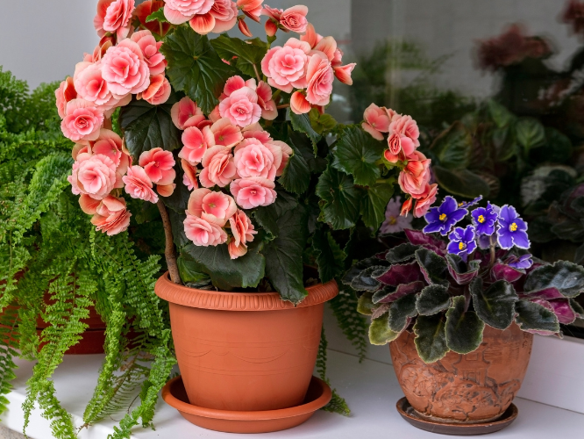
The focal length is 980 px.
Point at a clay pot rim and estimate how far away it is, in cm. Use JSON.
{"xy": [239, 298], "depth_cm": 89.6}
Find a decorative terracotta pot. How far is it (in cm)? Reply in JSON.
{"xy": [245, 345], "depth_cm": 91.3}
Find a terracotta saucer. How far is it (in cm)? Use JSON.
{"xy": [247, 419], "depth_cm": 91.9}
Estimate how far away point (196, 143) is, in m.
0.863
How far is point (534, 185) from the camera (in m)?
1.054
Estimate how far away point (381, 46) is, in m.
1.196
